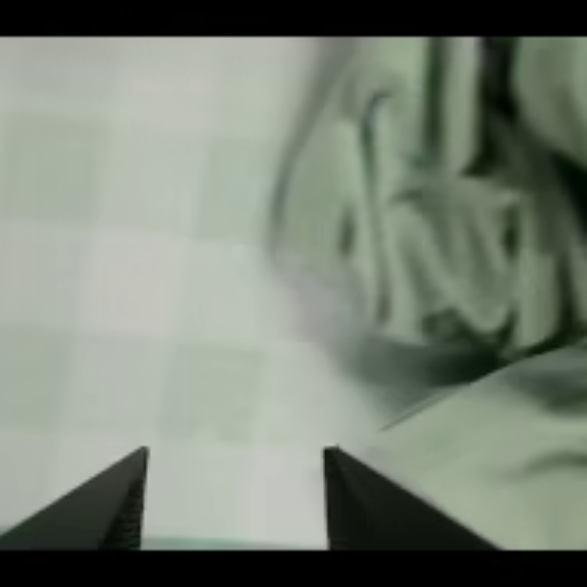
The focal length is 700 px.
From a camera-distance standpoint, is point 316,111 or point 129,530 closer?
point 129,530

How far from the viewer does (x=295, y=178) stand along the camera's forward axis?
30.8 centimetres

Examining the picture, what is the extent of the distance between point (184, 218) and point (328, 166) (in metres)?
0.065

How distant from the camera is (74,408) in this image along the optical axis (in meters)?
0.305

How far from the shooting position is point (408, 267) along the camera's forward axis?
0.306 metres

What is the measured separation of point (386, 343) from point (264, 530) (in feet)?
0.339

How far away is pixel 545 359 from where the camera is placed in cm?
31.6

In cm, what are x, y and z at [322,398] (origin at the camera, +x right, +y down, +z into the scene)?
(1.3, 4.8, 32.0)

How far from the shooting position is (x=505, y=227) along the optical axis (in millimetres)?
305

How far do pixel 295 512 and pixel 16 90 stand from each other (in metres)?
0.222

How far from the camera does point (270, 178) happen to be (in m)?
0.308

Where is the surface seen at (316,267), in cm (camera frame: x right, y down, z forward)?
(1.0, -1.1, 31.5)

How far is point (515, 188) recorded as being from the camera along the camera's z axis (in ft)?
0.997

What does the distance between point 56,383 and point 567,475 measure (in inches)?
9.30

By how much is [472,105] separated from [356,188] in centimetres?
5.6

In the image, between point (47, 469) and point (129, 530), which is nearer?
point (129, 530)

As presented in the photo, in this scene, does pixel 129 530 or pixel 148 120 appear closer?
pixel 129 530

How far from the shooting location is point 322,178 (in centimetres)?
30.5

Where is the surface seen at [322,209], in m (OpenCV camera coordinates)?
(0.012, -0.036, 0.307)

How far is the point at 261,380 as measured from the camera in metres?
0.316

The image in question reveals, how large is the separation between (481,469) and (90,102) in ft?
0.778
